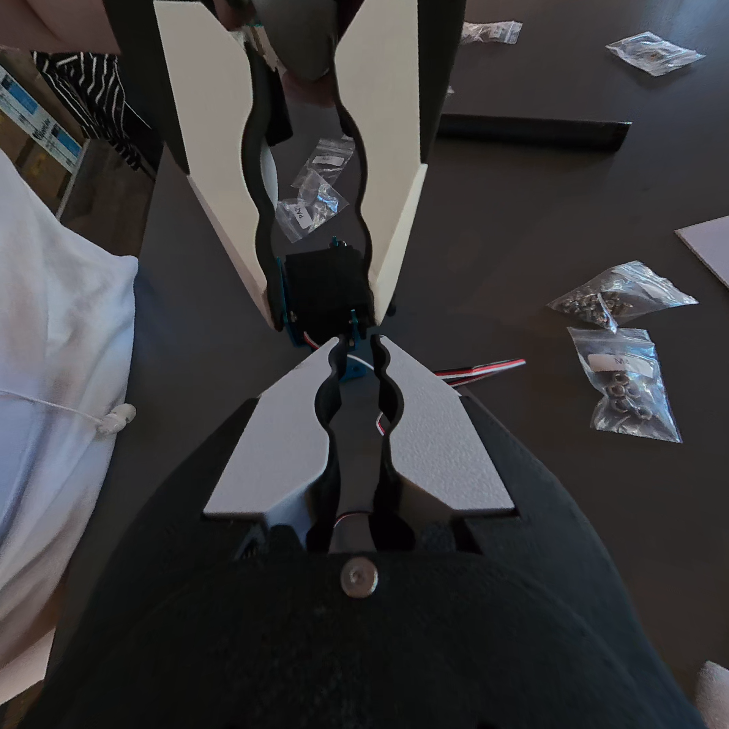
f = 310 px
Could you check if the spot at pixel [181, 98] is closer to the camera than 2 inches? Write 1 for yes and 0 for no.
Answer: 0
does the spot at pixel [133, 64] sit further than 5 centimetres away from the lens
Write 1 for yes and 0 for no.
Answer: 1
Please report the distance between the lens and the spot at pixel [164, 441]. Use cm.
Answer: 19.5 centimetres
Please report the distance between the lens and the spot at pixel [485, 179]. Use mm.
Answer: 235 millimetres
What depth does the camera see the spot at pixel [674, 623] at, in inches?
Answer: 4.6 inches
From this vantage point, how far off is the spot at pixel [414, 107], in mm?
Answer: 95 millimetres
